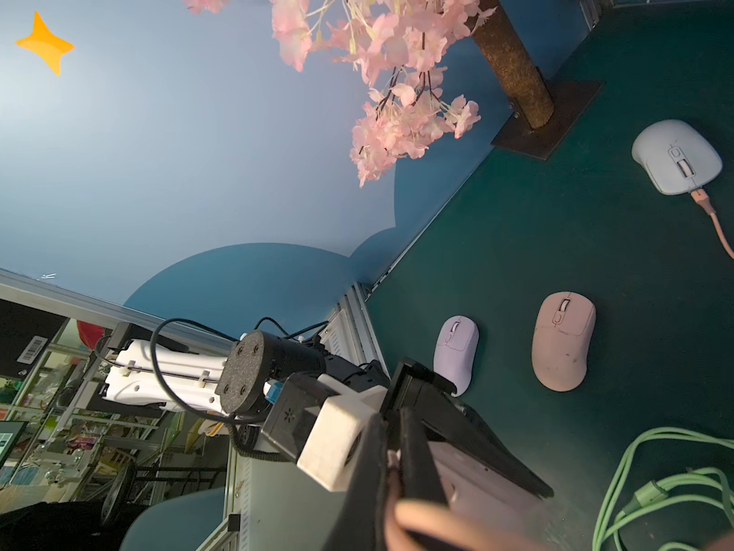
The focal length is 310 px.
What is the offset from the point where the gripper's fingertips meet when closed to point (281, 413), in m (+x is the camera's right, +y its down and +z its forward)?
(-0.052, 0.023, 0.077)

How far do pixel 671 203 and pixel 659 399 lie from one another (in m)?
0.213

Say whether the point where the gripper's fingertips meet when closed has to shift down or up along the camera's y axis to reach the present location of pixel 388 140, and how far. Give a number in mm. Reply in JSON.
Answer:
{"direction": "up", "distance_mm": 229}

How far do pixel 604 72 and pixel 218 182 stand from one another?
0.691 metres

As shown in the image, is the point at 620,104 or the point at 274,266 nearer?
the point at 620,104

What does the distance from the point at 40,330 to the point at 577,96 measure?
1108mm

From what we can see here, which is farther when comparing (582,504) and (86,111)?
(86,111)

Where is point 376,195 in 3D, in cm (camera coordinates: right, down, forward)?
(2.3, -16.2, 65.4)

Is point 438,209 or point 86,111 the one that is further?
point 438,209

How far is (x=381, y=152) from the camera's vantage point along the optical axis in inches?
17.44

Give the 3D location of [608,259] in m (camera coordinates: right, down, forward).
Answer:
(0.308, -0.020, 0.373)

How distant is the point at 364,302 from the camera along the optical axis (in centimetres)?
73.3

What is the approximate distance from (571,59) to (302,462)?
0.741m

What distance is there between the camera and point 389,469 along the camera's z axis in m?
0.077

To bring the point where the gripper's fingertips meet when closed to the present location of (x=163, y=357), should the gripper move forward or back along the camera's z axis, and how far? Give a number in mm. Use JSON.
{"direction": "forward", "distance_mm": 244}

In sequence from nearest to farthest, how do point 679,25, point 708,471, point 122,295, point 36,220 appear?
1. point 708,471
2. point 679,25
3. point 36,220
4. point 122,295

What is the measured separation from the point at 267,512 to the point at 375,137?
727mm

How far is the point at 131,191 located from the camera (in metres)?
0.545

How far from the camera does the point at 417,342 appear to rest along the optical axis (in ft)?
1.839

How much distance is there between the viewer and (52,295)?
60.4cm

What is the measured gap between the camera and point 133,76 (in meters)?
0.457

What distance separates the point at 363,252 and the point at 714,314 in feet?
1.877

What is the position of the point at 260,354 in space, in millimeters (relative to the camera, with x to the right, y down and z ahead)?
(-74, 51, 225)

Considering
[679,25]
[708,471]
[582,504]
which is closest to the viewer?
[708,471]

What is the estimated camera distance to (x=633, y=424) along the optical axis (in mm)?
304

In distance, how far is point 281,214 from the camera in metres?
0.630

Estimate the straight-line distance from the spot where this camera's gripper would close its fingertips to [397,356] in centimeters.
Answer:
49.7
